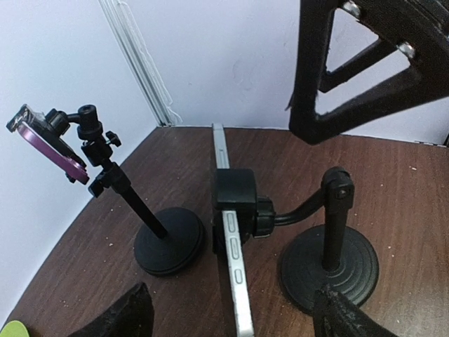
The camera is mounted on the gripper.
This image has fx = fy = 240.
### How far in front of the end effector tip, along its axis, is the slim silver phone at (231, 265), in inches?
I'd say 0.6 in.

